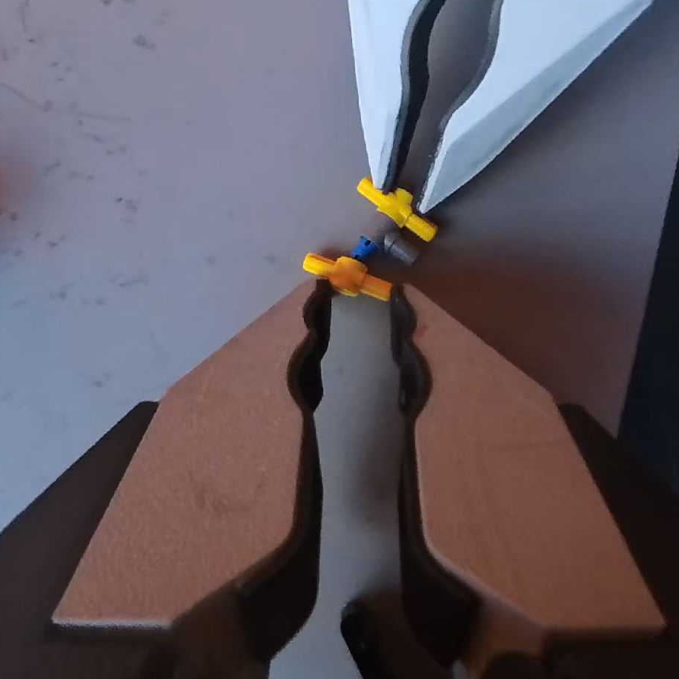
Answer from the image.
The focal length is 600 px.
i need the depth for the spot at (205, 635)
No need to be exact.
6cm.

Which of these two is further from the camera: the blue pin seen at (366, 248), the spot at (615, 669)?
The blue pin seen at (366, 248) is further away.

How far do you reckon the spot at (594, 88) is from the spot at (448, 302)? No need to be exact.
About 7cm apart.

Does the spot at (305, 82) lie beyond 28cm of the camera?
no

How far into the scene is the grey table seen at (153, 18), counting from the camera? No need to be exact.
It's roughly 17cm from the lens.

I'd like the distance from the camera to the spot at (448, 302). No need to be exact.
Somewhere near 15cm.

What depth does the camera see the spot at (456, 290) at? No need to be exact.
About 15cm from the camera.

